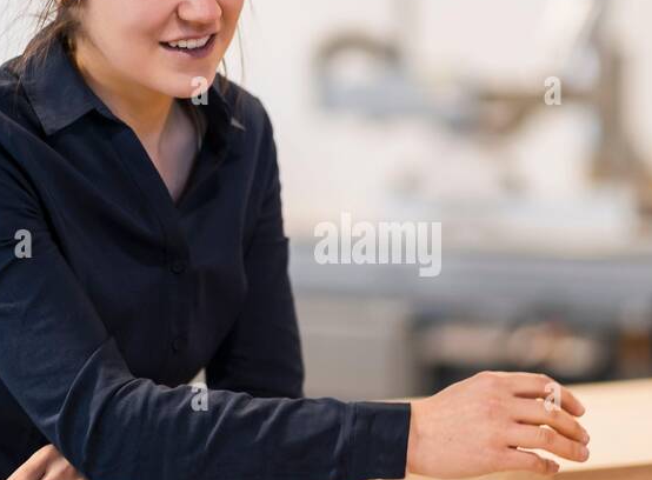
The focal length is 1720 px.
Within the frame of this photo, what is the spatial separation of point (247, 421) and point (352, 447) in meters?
0.08

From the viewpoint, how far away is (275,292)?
170cm

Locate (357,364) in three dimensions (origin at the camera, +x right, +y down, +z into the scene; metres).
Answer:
(0.09, 0.35, 4.89)

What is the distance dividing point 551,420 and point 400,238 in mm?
3617

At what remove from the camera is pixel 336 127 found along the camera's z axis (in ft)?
24.7

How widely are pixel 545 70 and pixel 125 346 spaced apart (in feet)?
17.4

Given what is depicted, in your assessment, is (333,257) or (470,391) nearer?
(470,391)

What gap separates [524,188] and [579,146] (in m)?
1.28

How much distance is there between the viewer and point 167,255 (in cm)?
153

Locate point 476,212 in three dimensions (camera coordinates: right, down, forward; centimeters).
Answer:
(44, -8, 503)

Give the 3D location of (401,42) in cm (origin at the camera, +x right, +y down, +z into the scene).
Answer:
(31, -80, 699)

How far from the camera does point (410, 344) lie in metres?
4.83

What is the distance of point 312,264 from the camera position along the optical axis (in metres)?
5.06

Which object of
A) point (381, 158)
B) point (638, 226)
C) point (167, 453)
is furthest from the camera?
point (381, 158)

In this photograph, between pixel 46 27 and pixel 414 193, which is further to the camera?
pixel 414 193

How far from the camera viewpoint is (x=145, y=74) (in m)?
1.48

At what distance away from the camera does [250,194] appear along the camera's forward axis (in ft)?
5.37

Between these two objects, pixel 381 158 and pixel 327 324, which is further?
pixel 381 158

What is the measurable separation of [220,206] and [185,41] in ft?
0.57

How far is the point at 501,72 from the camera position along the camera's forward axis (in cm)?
688

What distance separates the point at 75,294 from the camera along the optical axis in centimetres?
139

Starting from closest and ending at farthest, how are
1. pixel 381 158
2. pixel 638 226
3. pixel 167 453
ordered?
pixel 167 453 → pixel 638 226 → pixel 381 158
